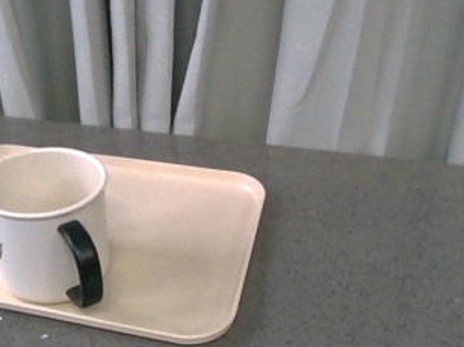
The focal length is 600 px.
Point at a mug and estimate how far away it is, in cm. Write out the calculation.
Pixel: (41, 196)
Endpoints: (39, 150), (45, 302)
Size in pixels = √((45 - 39)² + (302 - 150)²) = 152 px
True size ≈ 11.9 cm
Depth = focal length · true size / size in pixels = 600 · 11.9 / 152 = 47.0 cm
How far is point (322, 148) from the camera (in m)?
0.66
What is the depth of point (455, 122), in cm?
61.0
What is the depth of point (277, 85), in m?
0.62
